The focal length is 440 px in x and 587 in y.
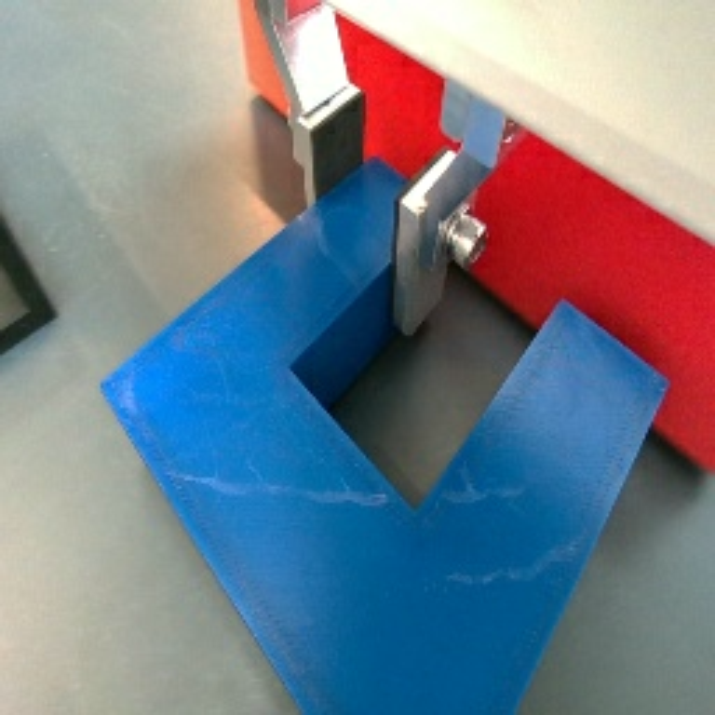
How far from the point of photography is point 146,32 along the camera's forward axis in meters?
0.25

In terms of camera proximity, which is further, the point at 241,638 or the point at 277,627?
the point at 241,638

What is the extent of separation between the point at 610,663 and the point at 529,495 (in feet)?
0.15

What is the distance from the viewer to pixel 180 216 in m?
0.18

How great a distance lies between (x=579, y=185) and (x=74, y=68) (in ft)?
0.83

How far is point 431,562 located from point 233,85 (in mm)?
212

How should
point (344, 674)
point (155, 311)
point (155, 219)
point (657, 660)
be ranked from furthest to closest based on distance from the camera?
point (155, 219), point (155, 311), point (657, 660), point (344, 674)

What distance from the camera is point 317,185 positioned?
0.449ft

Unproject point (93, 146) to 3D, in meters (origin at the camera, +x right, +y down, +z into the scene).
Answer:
(-0.120, -0.074, 0.202)

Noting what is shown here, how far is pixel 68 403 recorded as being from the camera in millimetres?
139

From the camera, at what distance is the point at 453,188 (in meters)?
0.11

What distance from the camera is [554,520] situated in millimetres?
91

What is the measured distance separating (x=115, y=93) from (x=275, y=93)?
0.09 meters

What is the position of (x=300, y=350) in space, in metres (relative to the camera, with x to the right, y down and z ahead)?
(-0.013, -0.001, 0.111)

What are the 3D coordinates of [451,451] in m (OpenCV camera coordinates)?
(0.031, 0.022, 0.134)

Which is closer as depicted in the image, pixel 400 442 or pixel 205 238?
pixel 400 442

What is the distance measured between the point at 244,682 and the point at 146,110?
0.667 feet

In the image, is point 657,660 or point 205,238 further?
point 205,238

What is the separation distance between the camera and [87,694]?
10.3 cm

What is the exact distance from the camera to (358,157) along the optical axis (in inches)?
5.66

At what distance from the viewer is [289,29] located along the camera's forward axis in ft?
0.38

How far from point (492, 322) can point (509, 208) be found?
3.2 centimetres

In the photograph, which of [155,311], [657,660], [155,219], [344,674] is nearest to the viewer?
[344,674]
